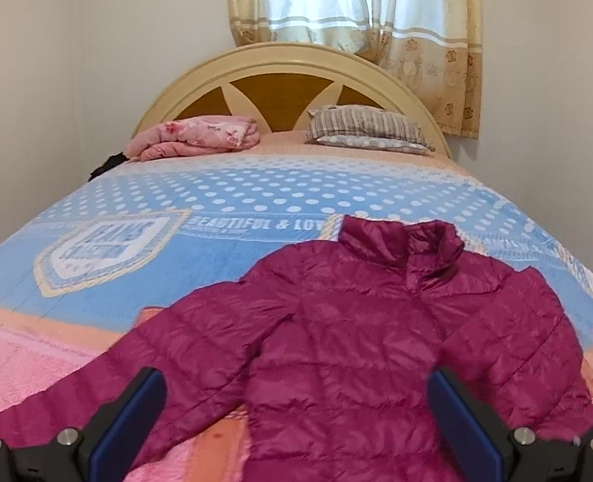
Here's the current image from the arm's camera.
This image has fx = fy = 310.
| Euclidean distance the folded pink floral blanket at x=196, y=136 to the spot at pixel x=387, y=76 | 104.7 centimeters |
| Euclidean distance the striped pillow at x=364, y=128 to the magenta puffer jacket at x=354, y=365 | 131.1 centimeters |
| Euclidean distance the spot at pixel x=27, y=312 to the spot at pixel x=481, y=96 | 216.1 centimeters |
